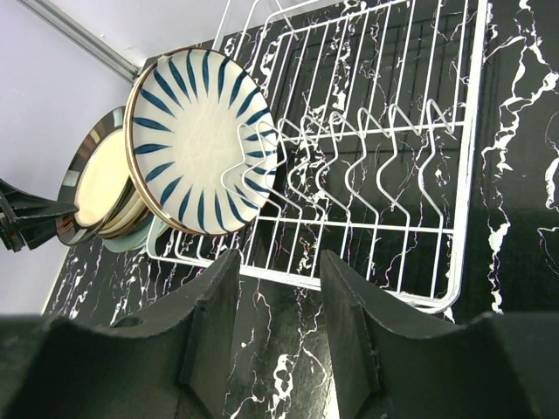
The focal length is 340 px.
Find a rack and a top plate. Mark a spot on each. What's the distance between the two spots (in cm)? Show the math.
Rack: pixel (371, 188), depth ≈ 38.4 cm
Top plate: pixel (190, 100), depth ≈ 36.0 cm
Difference in the image plane ≈ 21.7 cm
Depth difference = 38.4 − 36.0 = 2.4 cm
Straight-line distance = √(difference in the image plane² + depth difference²) = √(21.7² + 2.4²) = 21.8 cm
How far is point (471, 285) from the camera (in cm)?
30.2
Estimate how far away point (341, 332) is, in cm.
9.9
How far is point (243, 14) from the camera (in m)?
0.586
